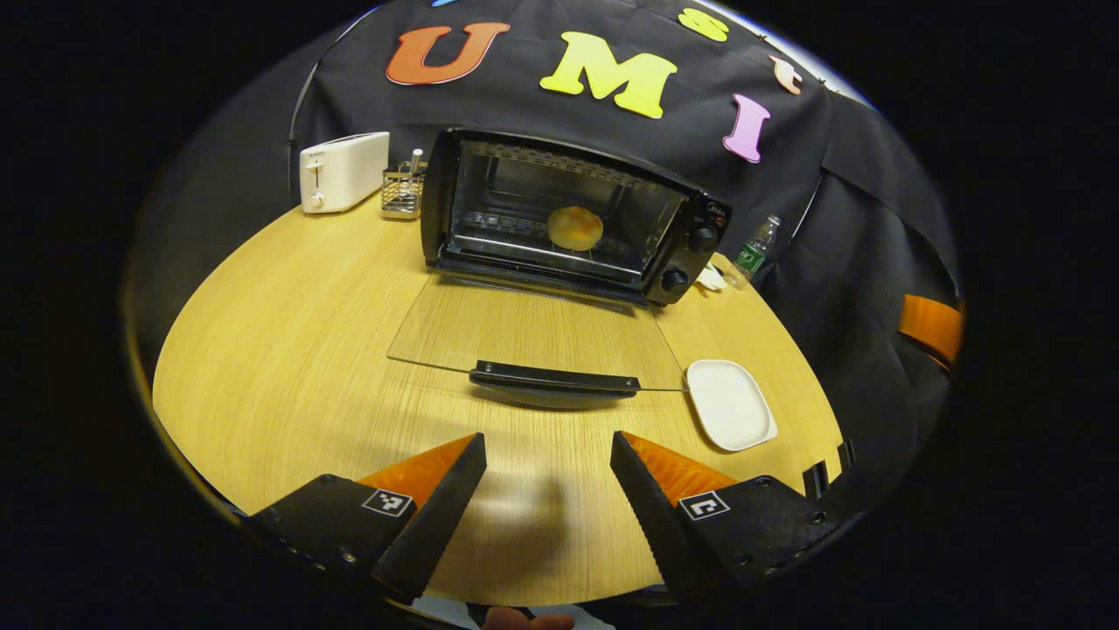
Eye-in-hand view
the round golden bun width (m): 0.06
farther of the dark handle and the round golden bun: round golden bun
